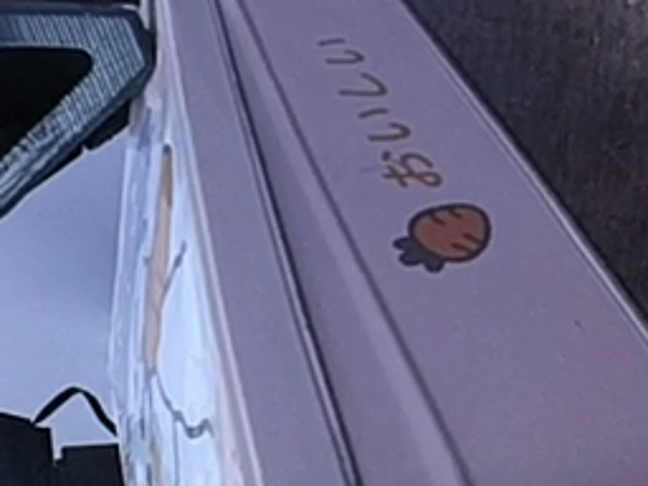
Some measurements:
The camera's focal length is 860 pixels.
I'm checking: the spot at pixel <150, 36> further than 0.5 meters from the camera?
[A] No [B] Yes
[A]
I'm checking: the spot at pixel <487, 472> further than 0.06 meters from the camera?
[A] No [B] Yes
[B]
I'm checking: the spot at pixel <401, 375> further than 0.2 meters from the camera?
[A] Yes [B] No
[B]
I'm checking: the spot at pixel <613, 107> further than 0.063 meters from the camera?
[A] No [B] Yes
[B]
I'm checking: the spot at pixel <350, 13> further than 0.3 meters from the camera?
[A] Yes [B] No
[B]
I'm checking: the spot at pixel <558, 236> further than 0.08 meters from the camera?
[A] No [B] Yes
[B]
